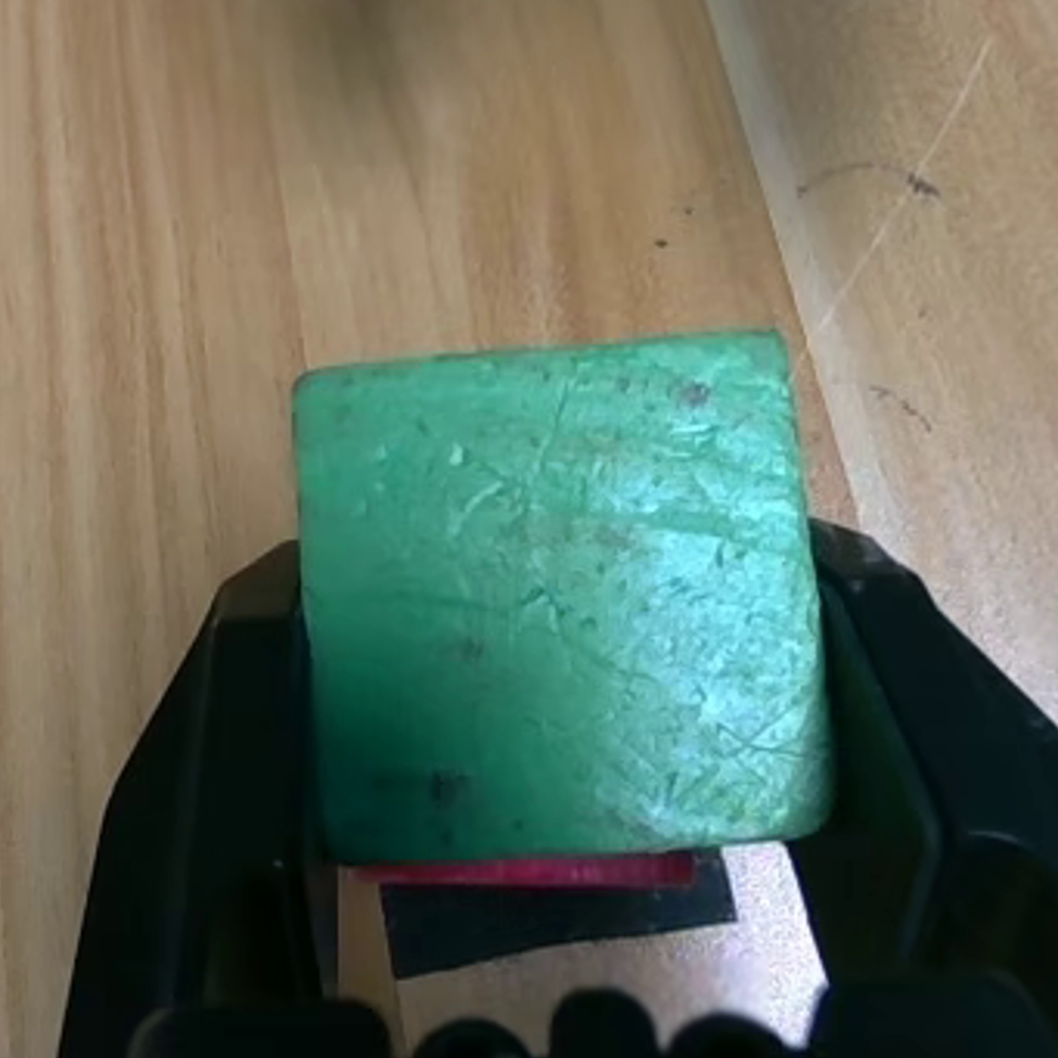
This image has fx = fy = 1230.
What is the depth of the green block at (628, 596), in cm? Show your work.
Actual size ≈ 4.0 cm
Opposite edges: (306, 623), (813, 582)
Size in the image = sqrt((813 - 306)^2 + (623 - 582)^2) = 509 px
Depth = focal length * actual size / size in the image = 1230 * 4.0 / 509 = 9.7 cm
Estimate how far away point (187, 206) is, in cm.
21.7
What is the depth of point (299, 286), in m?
0.210
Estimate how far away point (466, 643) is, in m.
0.098
